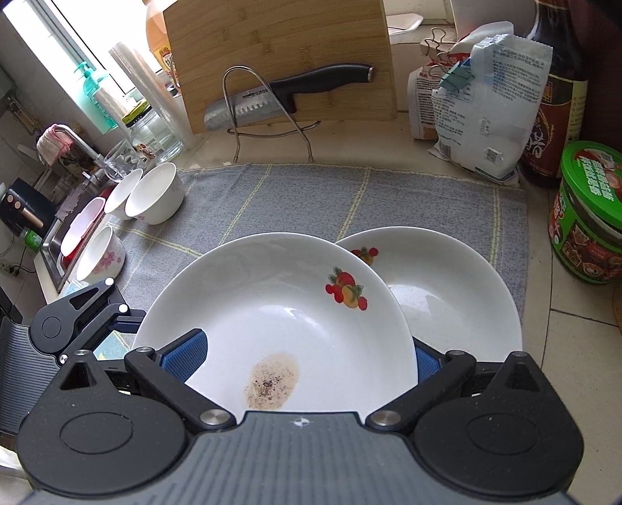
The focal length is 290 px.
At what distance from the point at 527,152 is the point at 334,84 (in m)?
0.21

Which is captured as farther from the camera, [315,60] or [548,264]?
[315,60]

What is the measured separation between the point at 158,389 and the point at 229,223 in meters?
0.31

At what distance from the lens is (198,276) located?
170 mm

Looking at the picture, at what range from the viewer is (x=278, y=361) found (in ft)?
0.49

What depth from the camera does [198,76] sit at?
1.198 feet

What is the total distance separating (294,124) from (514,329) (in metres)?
0.32

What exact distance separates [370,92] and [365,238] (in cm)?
16.5

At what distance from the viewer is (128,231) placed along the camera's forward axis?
1.552 feet

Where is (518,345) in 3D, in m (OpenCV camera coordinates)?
(0.133, 0.050, 0.135)

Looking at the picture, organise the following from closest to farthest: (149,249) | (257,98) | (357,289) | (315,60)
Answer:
(357,289) < (315,60) < (257,98) < (149,249)

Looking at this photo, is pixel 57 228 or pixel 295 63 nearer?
pixel 295 63

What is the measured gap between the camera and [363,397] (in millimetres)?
119

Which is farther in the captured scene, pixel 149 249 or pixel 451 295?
pixel 149 249

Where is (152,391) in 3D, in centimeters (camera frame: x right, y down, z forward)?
(-4.1, 3.6, 6.8)

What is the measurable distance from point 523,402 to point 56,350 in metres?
0.24

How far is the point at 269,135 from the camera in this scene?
1.258ft

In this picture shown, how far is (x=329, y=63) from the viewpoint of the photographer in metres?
0.26

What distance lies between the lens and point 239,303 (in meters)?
0.17

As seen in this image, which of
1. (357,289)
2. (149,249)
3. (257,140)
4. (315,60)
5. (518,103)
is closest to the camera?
(357,289)

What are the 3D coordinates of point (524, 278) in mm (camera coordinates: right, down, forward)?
(181, 12, 183)

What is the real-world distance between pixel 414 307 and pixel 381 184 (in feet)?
0.47

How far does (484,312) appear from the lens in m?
0.17
